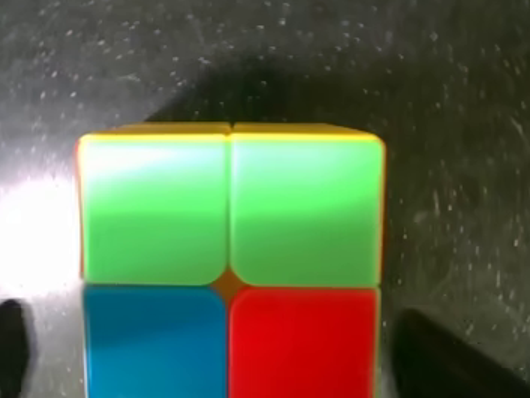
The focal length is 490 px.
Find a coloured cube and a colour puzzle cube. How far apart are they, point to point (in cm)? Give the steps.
Coloured cube: pixel (308, 167), depth ~ 8.0 cm
Colour puzzle cube: pixel (231, 211), depth ~ 8.1 cm
Offset in the image plane ~ 1.4 cm
Depth offset = 8.1 - 8.0 = 0.1 cm
Distance = sqrt(offset in the image plane**2 + depth offset**2) = sqrt(1.4**2 + 0.1**2) = 1.4 cm
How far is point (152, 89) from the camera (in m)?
0.131
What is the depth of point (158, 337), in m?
0.084
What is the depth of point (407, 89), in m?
0.128
